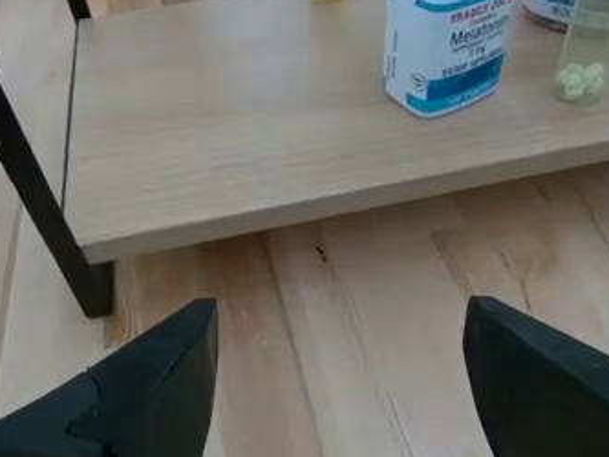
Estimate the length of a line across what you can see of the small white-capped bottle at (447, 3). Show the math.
Physical size ≈ 5.3 cm
Edges: (387, 0), (513, 8)
Size in the image = √((513 - 387)² + (8 - 0)²) = 126 px
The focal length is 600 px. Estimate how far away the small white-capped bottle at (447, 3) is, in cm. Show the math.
Depth = focal length · physical size / size in the image = 600 · 5.3 / 126 = 25.2 cm
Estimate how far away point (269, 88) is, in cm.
30.2
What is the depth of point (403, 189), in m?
0.252
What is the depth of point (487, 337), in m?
0.095
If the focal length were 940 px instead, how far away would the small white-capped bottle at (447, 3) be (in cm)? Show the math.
Depth = focal length · physical size / size in the image = 940 · 5.3 / 126 = 39.5 cm
